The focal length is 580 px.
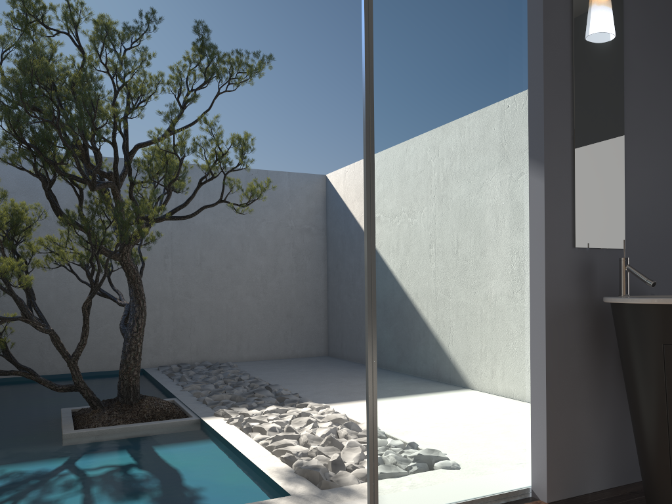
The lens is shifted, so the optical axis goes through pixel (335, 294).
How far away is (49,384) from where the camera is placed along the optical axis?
463 cm

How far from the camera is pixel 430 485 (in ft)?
8.51

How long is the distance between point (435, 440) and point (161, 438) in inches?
95.1

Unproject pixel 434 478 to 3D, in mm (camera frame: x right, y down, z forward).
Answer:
(443, 825, 2603)

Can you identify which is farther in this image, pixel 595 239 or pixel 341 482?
pixel 341 482

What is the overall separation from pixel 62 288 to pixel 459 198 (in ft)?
20.0

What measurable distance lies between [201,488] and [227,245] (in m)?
5.36

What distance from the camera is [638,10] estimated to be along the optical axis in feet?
9.88

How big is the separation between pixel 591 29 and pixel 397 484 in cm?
236

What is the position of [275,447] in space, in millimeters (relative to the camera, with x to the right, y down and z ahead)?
(-383, 982, 3707)

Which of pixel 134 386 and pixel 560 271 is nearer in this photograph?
pixel 560 271

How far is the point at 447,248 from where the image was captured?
8.62 ft

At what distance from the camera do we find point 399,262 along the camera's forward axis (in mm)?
2514

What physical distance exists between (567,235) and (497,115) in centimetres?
66

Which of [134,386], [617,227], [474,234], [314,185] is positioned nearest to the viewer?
[474,234]

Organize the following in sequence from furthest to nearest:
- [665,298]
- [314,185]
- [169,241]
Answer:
1. [314,185]
2. [169,241]
3. [665,298]

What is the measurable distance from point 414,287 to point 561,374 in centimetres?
88

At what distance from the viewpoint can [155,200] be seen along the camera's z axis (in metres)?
5.09

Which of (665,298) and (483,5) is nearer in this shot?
(665,298)

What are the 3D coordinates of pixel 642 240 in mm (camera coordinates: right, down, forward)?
(1604, -280, 3034)

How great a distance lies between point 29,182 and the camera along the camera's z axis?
7.08m

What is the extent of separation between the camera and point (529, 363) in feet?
9.34

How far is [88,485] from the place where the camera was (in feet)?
10.6
